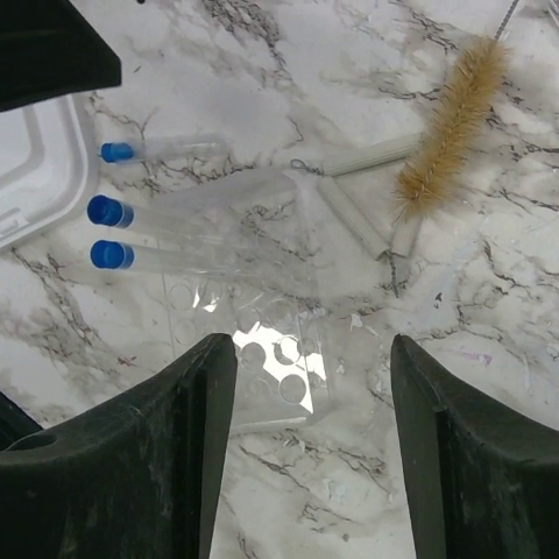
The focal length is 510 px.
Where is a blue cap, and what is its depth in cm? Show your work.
Pixel: (111, 255)
Endpoints: (90, 254), (134, 254)
Apparent span = 134 - 90 = 44 px
True span: about 1.9 cm
Depth = focal length * true span / apparent span = 510 * 1.9 / 44 = 22.0 cm
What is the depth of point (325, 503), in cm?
28.0
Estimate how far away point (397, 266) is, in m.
0.271
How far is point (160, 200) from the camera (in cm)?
31.8
